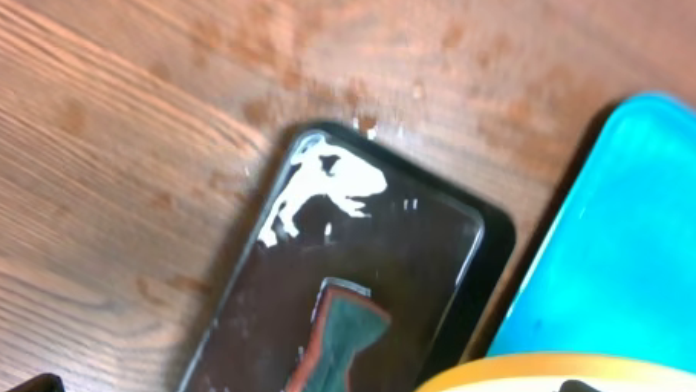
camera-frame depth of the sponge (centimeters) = 39.0
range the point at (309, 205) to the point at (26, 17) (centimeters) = 23.8
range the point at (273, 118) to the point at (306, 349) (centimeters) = 18.1
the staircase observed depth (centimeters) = Not found
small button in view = No
